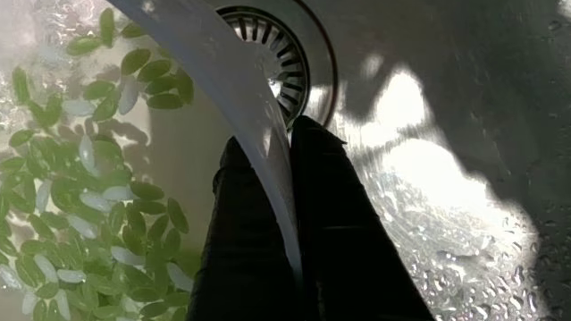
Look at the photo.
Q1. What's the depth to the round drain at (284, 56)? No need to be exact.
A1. The round drain at (284, 56) sits about 0.32 m away.

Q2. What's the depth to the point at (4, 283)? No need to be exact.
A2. The point at (4, 283) sits about 0.17 m away.

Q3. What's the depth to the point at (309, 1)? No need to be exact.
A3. The point at (309, 1) sits about 0.30 m away.

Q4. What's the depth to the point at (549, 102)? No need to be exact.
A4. The point at (549, 102) sits about 0.28 m away.

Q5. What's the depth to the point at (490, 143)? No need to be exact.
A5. The point at (490, 143) sits about 0.29 m away.

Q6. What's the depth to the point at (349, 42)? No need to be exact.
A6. The point at (349, 42) sits about 0.30 m away.

